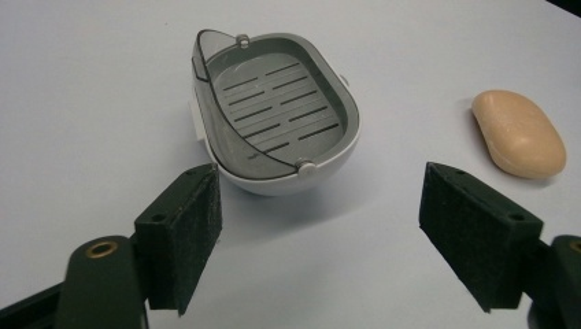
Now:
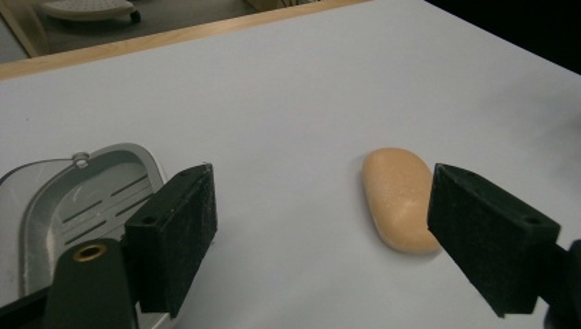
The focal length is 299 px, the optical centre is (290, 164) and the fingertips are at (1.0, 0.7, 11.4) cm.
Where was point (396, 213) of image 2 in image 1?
[513, 139]
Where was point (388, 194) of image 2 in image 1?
[502, 125]
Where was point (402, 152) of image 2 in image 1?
[511, 94]
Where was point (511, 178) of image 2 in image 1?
out of view
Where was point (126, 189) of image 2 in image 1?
[279, 71]
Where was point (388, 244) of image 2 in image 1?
[502, 168]
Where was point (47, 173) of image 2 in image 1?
[214, 45]
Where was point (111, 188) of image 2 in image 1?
[266, 69]
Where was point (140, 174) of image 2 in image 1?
[291, 62]
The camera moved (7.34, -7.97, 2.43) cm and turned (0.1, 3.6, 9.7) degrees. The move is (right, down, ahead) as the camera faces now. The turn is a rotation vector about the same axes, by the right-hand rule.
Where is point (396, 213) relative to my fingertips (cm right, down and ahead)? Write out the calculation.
In image 1: (513, 139)
Lens distortion: small
Corrected for the turn = (513, 139) rotated by (-0.1, -3.6, -9.7) degrees = (478, 106)
Disparity in y = 106 - 213 = -107 px
Pixels from centre = 106 - 164 = -58 px
Depth = (focal length · move down - pixels from centre · move ahead) / disparity = (299 · (-7.97) - (-58) · 2.43) / (-107) = (-2383.03 - (-140.94)) / (-107) = -2242.09 / (-107) = 21.0 cm
Right of the camera = (x - centre x) · depth / focal length = (396 - 290) · 21.0 / 299 = 7.4 cm
Down from the camera = (y - centre y) · depth / focal length = (213 - 164) · 21.0 / 299 = 3.4 cm
From the fingertips = (right, down, depth) - fingertips = (7.4, 3.4, 21.0) - (1.0, 0.7, 11.4) = (6.4, 2.7, 9.6) cm
Between the fingers? no
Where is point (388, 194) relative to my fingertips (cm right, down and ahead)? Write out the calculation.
In image 1: (502, 125)
Lens distortion: small
Corrected for the turn = (502, 125) rotated by (-0.1, -3.6, -9.7) degrees = (466, 95)
Disparity in y = 95 - 194 = -99 px
Pixels from centre = 95 - 164 = -69 px
Depth = (focal length · move down - pixels from centre · move ahead) / disparity = (299 · (-7.97) - (-69) · 2.43) / (-99) = (-2383.03 - (-167.67)) / (-99) = -2215.36 / (-99) = 22.4 cm
Right of the camera = (x - centre x) · depth / focal length = (388 - 290) · 22.4 / 299 = 7.3 cm
Down from the camera = (y - centre y) · depth / focal length = (194 - 164) · 22.4 / 299 = 2.2 cm
From the fingertips = (right, down, depth) - fingertips = (7.3, 2.2, 22.4) - (1.0, 0.7, 11.4) = (6.3, 1.5, 11.0) cm
Between the fingers? no
